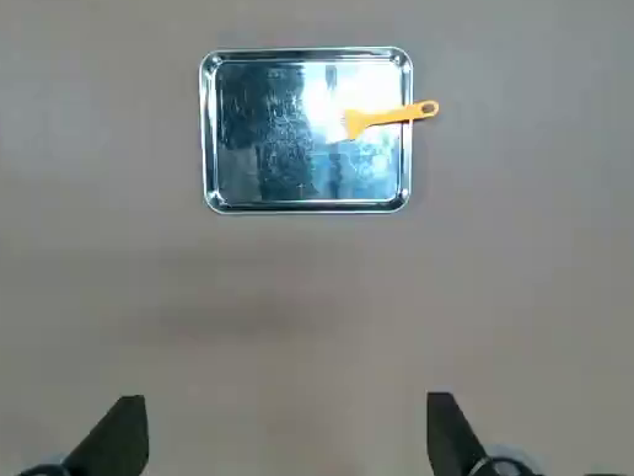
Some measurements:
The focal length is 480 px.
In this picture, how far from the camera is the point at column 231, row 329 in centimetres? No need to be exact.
66
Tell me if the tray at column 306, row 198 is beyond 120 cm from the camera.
No.
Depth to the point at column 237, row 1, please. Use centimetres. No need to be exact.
59
